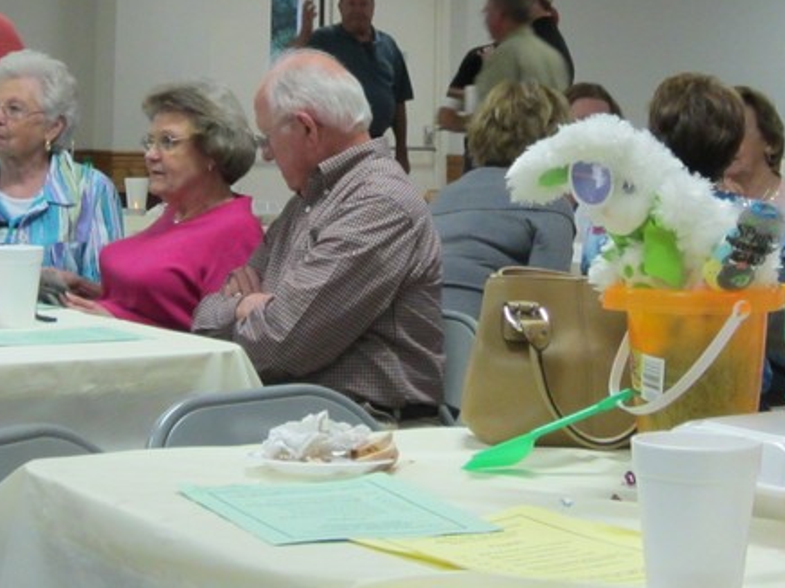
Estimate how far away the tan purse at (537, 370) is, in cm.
214.1
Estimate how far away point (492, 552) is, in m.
1.623
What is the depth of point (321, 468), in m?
1.916
